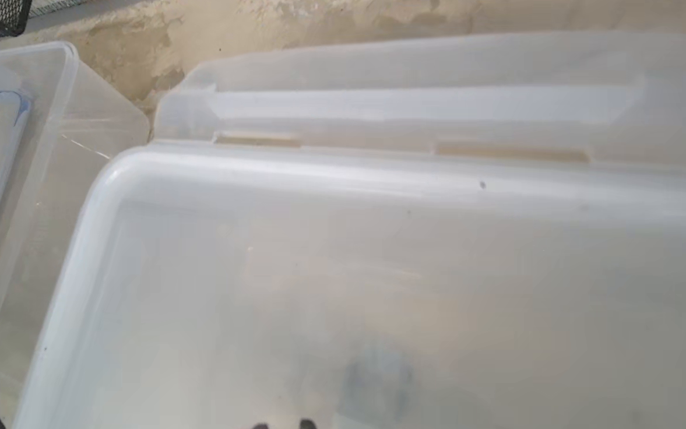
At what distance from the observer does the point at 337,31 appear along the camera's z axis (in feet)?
0.924

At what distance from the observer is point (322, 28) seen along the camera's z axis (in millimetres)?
287

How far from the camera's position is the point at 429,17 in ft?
0.864

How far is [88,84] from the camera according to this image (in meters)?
0.257

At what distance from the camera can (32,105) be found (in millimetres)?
368

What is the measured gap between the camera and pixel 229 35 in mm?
313
